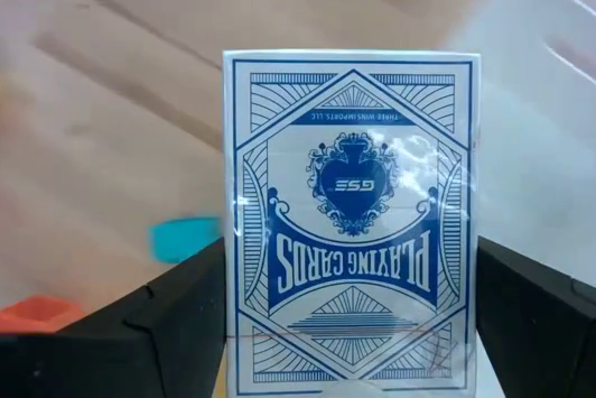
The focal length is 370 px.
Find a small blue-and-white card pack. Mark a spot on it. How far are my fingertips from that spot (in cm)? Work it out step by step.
Where the fingertips would meet: at (356, 257), depth: about 10.9 cm
Small blue-and-white card pack: at (350, 207), depth: about 9.2 cm
Forward = object depth - fingertip depth = 9.2 - 10.9 = -1.7 cm
Right of the fingertips: about -0.3 cm
Down from the fingertips: about -1.5 cm
Total distance = sqrt(forward^2 + right^2 + down^2) = sqrt((-1.7)^2 + (-0.3)^2 + (-1.5)^2) = 2.3 cm
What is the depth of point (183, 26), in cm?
22.6
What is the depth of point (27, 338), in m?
0.04
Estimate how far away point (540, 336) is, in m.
0.07
